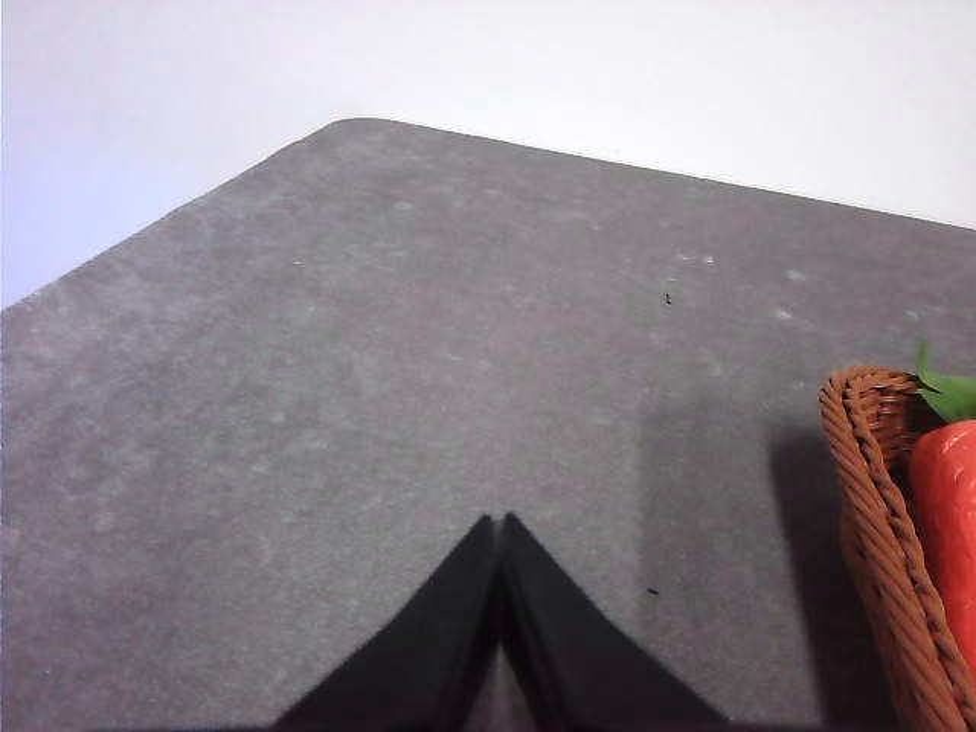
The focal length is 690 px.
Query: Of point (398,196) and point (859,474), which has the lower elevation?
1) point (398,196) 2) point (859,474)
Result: 1
